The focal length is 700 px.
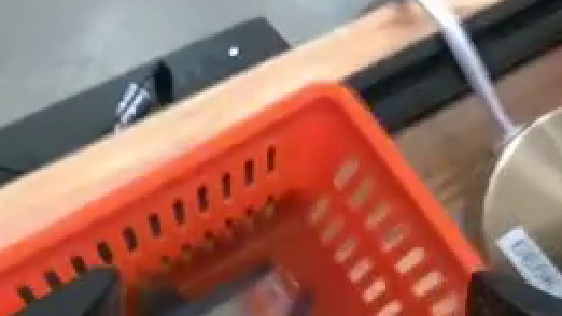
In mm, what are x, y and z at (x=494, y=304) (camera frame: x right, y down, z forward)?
(30, 21, 99)

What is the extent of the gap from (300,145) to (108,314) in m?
0.097

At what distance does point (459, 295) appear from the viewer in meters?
0.169

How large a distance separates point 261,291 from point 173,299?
2.6 centimetres

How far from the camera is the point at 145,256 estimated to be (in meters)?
0.183

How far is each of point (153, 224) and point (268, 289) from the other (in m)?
0.043

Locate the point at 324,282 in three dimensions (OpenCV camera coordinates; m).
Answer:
(0.012, 0.037, 0.206)

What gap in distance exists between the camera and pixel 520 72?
0.822 feet

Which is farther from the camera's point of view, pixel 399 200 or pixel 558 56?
pixel 558 56

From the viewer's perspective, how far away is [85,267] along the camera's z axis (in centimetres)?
17.0

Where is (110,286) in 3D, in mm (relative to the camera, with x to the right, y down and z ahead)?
(-24, 18, 96)

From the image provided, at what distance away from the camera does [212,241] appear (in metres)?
0.200

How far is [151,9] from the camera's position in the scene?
1.216 m

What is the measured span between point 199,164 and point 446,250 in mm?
62

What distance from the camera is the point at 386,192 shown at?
17.7cm

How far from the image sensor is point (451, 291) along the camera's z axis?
171 millimetres

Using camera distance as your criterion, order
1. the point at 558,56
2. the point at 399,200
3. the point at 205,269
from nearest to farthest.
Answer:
the point at 399,200 < the point at 205,269 < the point at 558,56

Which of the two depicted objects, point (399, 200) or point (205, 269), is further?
point (205, 269)

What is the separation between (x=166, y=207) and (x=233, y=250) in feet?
0.133

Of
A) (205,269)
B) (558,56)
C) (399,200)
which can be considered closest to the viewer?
(399,200)

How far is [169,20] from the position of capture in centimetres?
120.9

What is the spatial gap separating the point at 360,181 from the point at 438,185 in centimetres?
5.1
